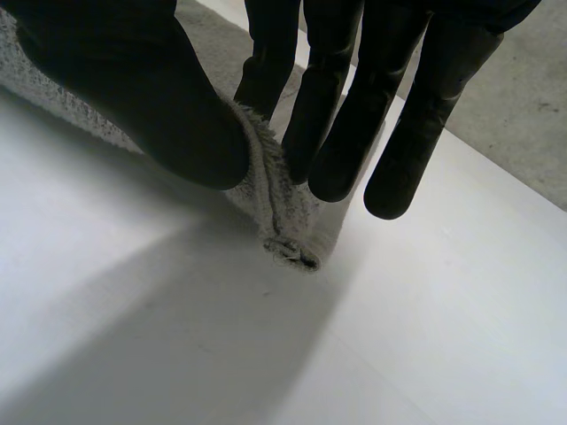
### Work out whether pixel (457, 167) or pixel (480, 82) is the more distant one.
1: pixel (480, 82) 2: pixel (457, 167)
1: pixel (480, 82)

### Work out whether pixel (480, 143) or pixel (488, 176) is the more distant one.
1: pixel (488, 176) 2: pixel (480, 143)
2: pixel (480, 143)

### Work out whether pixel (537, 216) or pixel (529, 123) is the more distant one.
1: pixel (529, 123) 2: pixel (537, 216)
1: pixel (529, 123)

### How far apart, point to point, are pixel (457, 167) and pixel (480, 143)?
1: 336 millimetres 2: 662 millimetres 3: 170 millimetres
3: 170 millimetres

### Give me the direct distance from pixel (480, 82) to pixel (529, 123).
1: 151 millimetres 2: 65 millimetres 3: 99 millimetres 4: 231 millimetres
3: 99 millimetres

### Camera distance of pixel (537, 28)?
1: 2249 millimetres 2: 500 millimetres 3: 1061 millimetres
2: 500 millimetres

